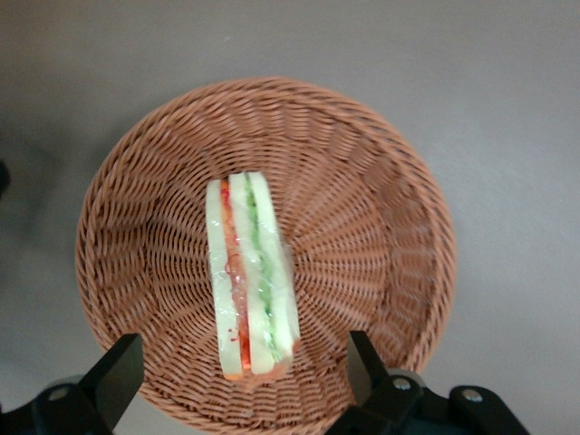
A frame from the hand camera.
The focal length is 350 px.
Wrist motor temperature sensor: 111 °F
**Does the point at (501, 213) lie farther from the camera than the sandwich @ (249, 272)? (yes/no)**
Yes

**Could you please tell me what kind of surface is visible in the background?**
The background is a plain, smooth-looking grey surface.

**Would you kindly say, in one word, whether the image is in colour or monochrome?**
Colour

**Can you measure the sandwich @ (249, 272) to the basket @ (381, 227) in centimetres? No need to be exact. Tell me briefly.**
Straight line: 13cm.

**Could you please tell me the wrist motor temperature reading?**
The wrist motor temperature reading is 111 °F.

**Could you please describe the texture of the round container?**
Woven, wicker-like texture

